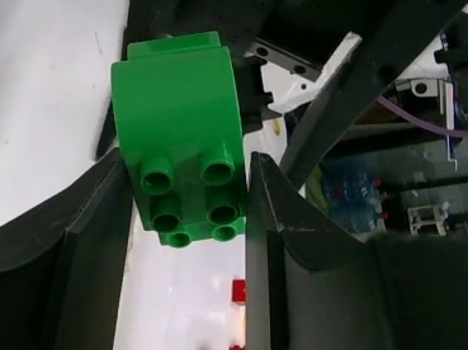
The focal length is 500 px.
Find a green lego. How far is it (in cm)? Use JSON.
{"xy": [175, 100], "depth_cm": 12.7}
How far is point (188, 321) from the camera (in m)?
0.604
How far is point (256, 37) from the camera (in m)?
0.228
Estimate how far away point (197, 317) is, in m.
0.624
